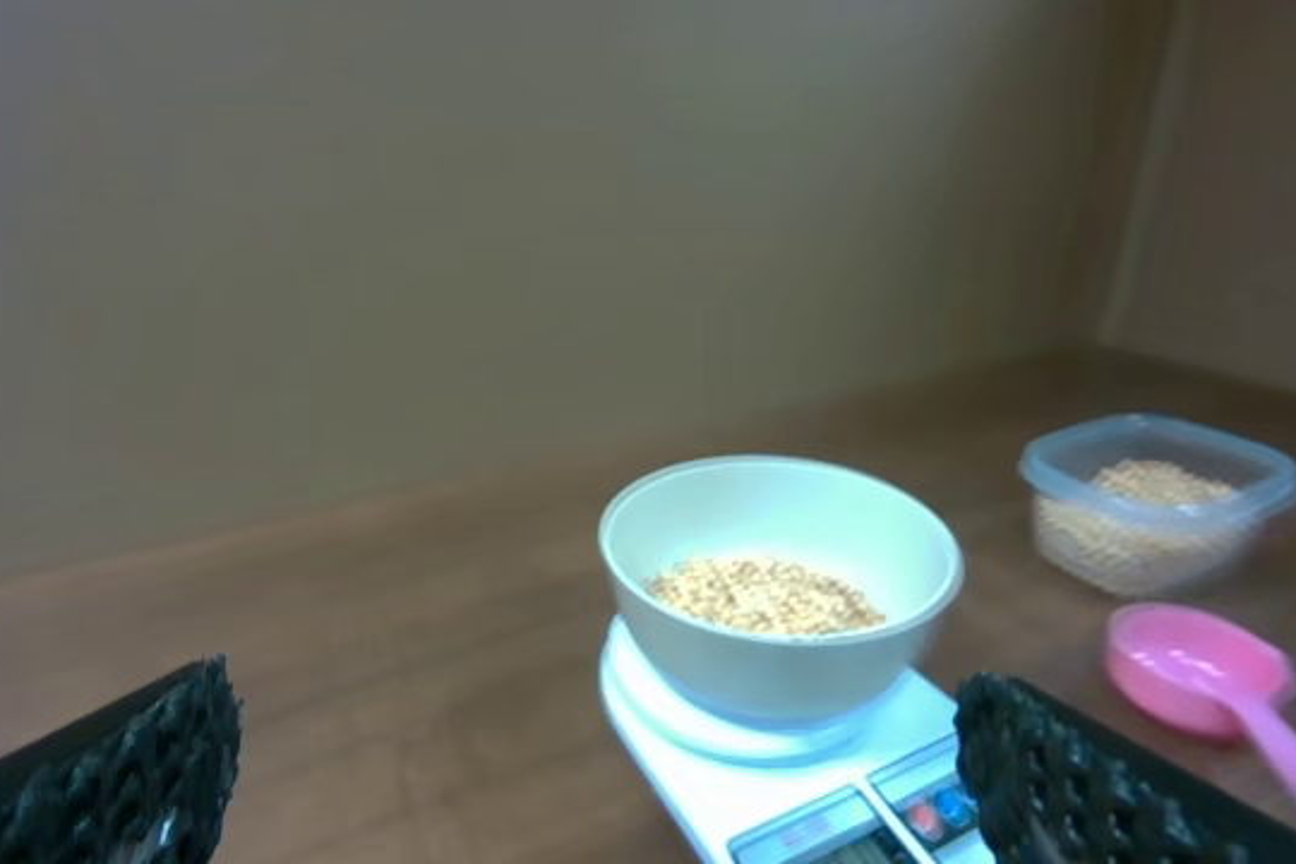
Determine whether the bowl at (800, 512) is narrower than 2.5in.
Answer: no
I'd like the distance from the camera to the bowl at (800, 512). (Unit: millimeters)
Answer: It's roughly 445mm from the lens.
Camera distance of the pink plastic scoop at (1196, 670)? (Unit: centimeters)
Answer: Roughly 39.9cm from the viewpoint.
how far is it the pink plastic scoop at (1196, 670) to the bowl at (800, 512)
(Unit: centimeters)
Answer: Close to 21.6cm.
